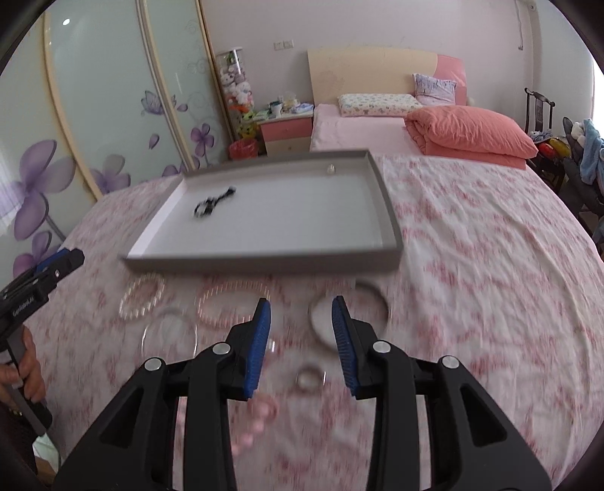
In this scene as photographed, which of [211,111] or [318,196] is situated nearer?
[318,196]

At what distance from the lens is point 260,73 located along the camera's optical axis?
1695mm

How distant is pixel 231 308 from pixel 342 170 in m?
0.250

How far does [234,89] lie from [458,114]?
5.745ft

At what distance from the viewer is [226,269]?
21.4 cm

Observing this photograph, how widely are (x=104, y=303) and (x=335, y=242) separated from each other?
0.308m

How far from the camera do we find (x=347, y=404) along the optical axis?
0.130 metres

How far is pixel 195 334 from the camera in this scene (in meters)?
0.183

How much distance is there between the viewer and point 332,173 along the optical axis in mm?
334

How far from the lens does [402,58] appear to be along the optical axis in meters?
1.383

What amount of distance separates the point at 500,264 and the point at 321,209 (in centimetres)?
22.1

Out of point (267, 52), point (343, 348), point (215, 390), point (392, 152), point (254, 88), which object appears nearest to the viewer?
point (215, 390)

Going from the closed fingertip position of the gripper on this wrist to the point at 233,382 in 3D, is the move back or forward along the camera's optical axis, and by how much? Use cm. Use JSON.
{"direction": "back", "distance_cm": 6.6}

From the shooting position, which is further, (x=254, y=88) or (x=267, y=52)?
(x=254, y=88)

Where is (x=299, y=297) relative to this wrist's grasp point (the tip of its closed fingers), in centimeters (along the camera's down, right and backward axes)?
(0.9, -0.2, -7.0)

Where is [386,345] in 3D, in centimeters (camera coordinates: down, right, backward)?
(3.6, 3.1, -7.5)

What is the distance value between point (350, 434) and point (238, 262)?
168 mm

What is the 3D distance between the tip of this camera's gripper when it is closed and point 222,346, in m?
0.061

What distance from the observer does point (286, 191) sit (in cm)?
31.8

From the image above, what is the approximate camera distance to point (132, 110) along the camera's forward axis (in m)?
0.905

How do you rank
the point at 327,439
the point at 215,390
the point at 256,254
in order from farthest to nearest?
the point at 256,254 > the point at 327,439 > the point at 215,390

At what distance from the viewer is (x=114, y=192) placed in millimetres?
511

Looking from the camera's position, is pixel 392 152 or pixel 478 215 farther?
pixel 392 152

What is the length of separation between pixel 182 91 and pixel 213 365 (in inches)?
74.62

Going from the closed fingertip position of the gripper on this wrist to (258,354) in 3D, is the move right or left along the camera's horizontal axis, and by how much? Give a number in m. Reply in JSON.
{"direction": "left", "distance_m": 0.018}

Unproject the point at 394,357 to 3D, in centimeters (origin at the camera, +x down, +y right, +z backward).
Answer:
(3.8, 3.2, -6.8)

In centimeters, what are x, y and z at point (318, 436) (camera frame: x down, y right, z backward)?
(12.6, 1.2, -11.6)
